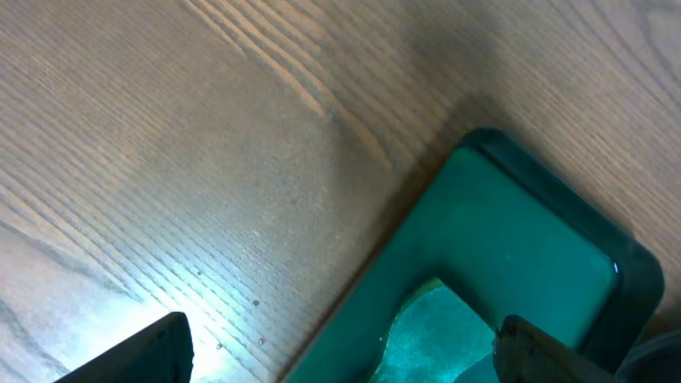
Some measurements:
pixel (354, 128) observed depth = 29.6 cm.
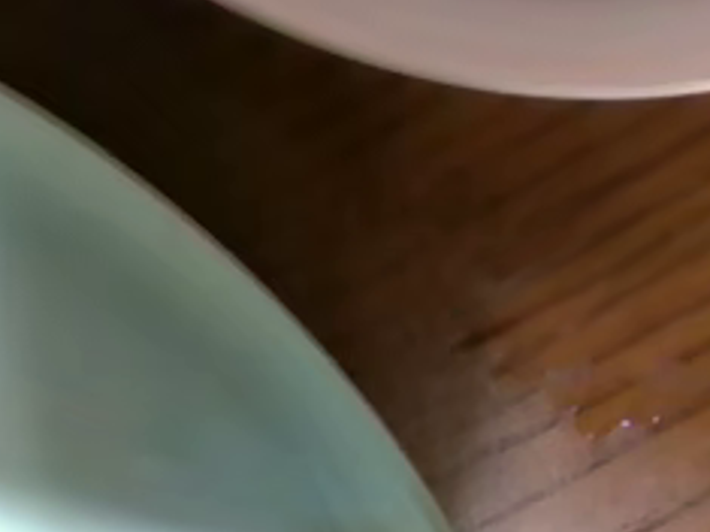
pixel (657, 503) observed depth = 14.4 cm.
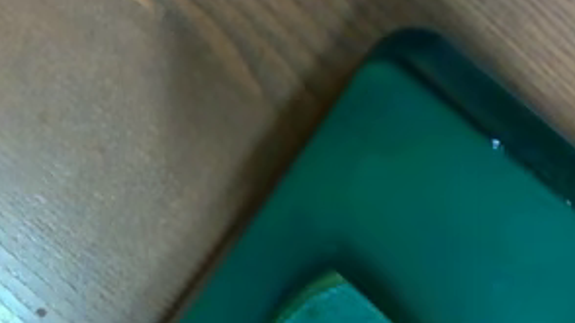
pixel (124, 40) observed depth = 28.0 cm.
